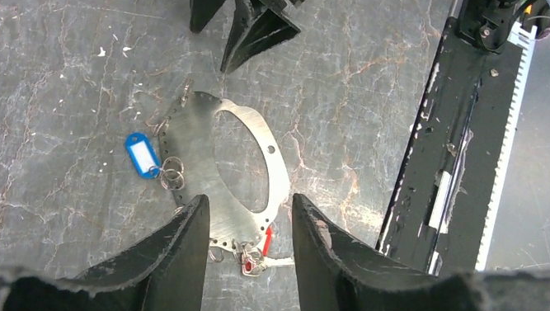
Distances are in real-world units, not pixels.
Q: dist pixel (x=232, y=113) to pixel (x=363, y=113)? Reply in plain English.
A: Just about 15.4 cm.
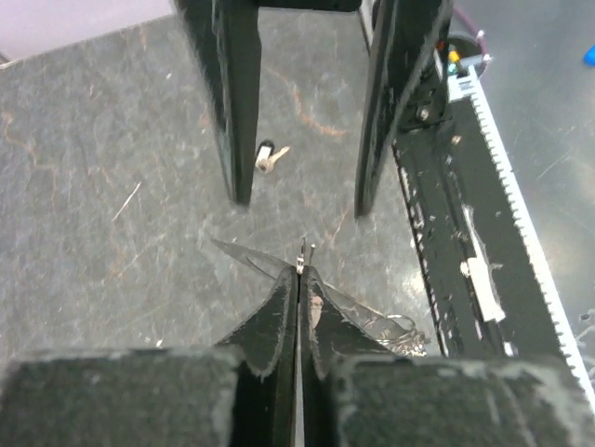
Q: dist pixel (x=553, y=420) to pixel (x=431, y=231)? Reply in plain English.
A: Just about 46.7 cm.
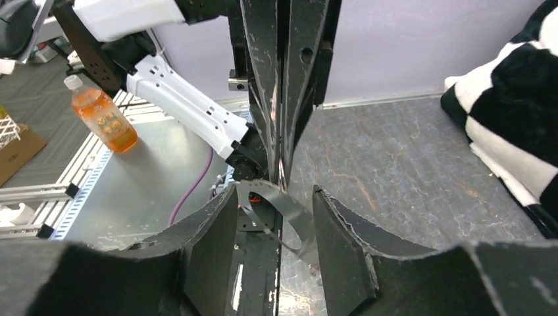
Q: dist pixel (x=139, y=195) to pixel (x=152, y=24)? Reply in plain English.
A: Just about 41.7 cm.
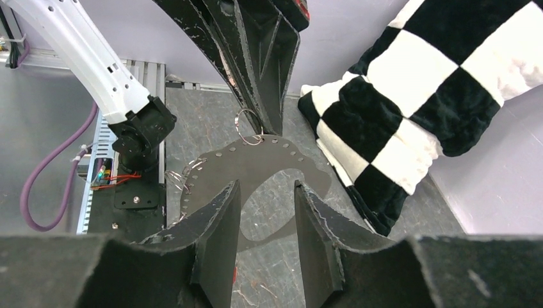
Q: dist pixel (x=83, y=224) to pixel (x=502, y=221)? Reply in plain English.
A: Just about 86.7 cm.
